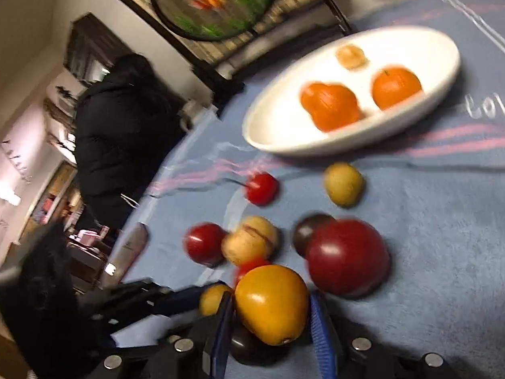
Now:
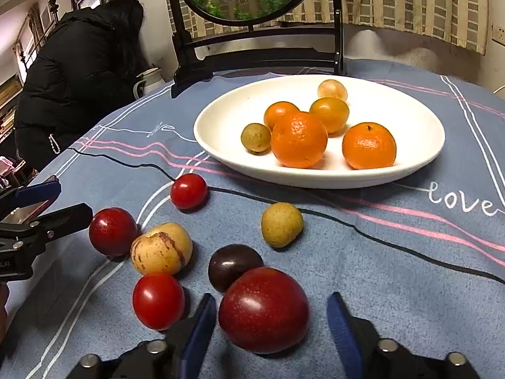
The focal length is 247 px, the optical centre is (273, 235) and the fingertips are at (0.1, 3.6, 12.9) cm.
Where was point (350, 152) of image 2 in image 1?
[380, 100]
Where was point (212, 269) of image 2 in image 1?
[296, 242]
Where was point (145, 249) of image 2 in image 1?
[233, 243]
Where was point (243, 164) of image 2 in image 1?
[296, 147]
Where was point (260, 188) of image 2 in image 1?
[318, 162]
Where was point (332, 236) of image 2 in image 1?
[389, 178]
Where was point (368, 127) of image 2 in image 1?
[385, 72]
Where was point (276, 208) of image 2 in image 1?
[332, 170]
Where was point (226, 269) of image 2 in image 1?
[306, 236]
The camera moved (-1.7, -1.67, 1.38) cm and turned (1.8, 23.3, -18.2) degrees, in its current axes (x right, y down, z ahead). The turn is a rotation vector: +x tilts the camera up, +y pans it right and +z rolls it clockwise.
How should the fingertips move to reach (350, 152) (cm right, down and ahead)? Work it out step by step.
Match in image 1: (380, 100)
Lens distortion: too large to triangulate
Depth: about 17.2 cm
Right of the camera: about 5.8 cm
Down from the camera: about -6.3 cm
From the fingertips = (right, down, depth) - fingertips = (5.8, -6.3, 17.2) - (0.1, 3.6, 12.9) = (5.7, -9.9, 4.3) cm
Would closing now pinch that exact spot? no
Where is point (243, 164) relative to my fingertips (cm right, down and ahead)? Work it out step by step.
Match in image 1: (296, 147)
Lens distortion: too large to triangulate
Depth: about 15.9 cm
Right of the camera = (x - centre x) * depth / focal length = (243 - 273) * 15.9 / 247 = -1.9 cm
Down from the camera = (y - centre y) * depth / focal length = (164 - 235) * 15.9 / 247 = -4.6 cm
From the fingertips = (right, down, depth) - fingertips = (-1.9, -4.6, 15.9) - (0.1, 3.6, 12.9) = (-2.0, -8.2, 3.0) cm
Would closing now pinch that exact spot? no
